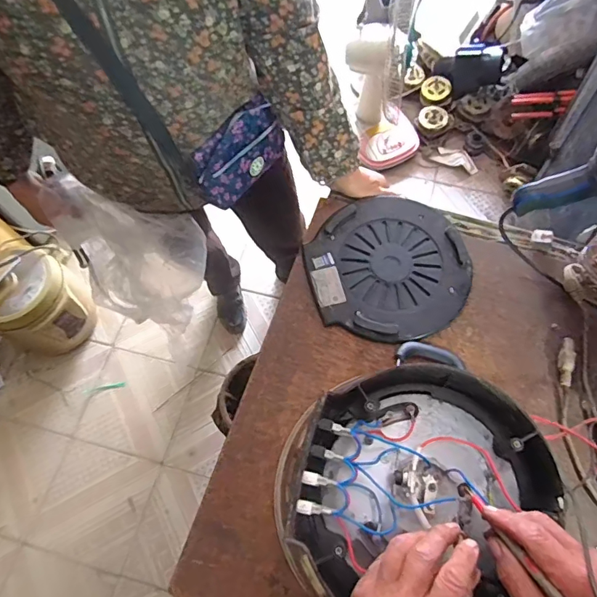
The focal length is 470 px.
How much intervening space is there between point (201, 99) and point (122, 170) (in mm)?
181

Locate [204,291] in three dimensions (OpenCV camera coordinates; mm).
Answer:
(-287, -19, 1497)

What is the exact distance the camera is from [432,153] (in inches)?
69.13

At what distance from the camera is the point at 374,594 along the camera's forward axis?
1.184 ft

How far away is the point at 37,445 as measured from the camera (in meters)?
1.381

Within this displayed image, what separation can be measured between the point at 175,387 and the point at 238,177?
84.6cm

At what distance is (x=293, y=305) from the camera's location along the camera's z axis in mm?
692

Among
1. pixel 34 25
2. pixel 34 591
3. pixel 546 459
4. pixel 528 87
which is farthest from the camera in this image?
pixel 528 87

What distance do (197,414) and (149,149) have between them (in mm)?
897

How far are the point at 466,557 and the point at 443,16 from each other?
6.718ft

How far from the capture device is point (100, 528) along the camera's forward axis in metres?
1.292

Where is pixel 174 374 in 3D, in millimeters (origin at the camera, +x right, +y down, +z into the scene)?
(-367, 231, 1438)

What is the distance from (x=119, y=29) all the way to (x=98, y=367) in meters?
1.107

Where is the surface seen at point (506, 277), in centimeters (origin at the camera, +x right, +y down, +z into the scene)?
(31.1, -3.1, 68.7)

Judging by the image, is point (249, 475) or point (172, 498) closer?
point (249, 475)

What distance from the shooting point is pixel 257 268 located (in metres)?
1.522

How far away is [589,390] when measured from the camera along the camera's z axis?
60.7 cm

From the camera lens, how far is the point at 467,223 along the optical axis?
0.745m

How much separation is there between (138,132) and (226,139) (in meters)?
0.129

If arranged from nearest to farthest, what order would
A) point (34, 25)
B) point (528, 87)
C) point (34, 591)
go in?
point (34, 25) < point (34, 591) < point (528, 87)

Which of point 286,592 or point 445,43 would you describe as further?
point 445,43

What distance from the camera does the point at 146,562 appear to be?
1.239 m

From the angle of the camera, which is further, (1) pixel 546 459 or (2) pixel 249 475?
(2) pixel 249 475
